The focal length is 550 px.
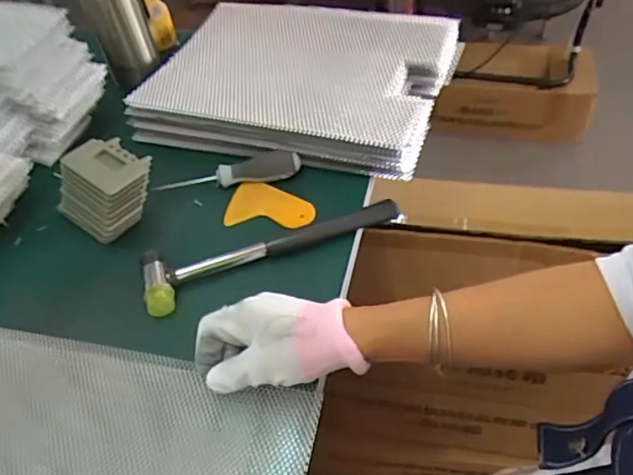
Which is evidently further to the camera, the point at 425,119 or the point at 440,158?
the point at 440,158

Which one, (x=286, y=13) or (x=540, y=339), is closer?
(x=540, y=339)

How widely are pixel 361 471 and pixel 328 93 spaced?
65.0 cm

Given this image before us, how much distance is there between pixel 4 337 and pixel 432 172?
172.8 centimetres

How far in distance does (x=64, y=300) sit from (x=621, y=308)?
46.6 centimetres

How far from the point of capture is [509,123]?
1.707 meters

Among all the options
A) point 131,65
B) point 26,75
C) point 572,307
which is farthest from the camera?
point 131,65

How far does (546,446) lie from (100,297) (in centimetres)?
39.5

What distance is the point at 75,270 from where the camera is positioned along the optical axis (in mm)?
541

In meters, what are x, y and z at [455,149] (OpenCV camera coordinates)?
(0.485, -0.306, 1.922)

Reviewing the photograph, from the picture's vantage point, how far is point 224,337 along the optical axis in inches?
15.64

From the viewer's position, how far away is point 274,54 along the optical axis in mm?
868

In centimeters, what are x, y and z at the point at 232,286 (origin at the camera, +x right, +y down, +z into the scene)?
(-7.7, 4.5, 50.6)

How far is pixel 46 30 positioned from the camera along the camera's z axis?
0.583m

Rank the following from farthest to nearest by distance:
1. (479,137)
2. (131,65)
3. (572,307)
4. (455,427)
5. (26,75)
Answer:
(479,137)
(455,427)
(131,65)
(26,75)
(572,307)

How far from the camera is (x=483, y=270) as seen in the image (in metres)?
0.601

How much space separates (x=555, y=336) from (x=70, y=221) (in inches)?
18.45

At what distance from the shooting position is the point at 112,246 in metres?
0.549

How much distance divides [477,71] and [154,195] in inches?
50.45

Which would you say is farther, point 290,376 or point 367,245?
point 367,245

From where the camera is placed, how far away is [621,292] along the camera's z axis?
354 millimetres

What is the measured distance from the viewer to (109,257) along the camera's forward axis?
0.544 metres

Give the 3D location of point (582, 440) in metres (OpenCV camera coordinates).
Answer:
(0.165, 0.126, 0.342)
